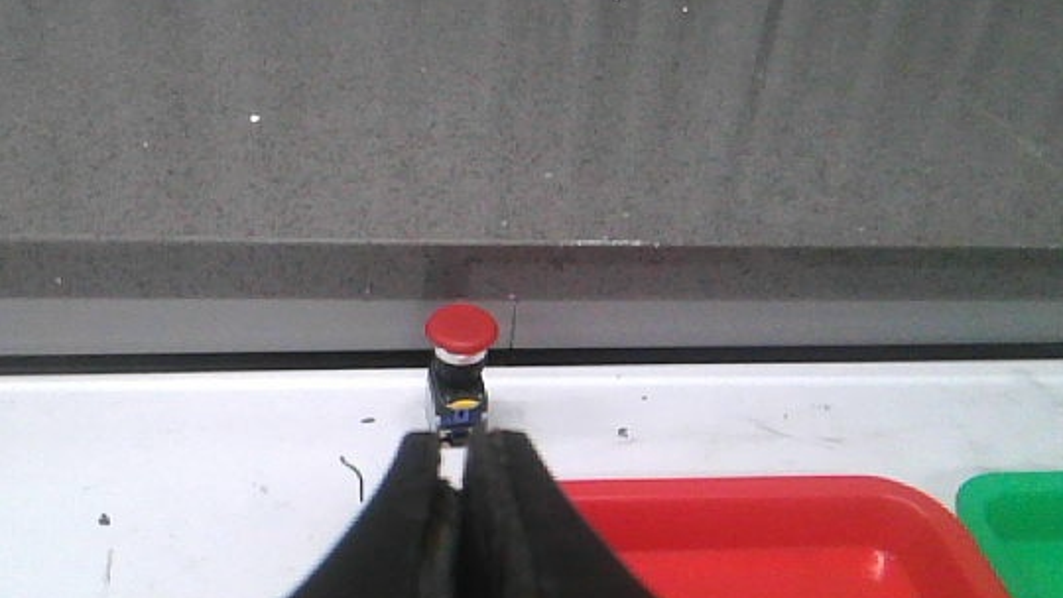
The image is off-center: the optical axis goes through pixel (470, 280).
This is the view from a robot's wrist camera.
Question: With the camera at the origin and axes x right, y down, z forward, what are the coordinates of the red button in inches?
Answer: [-0.2, 1.0, 20.0]

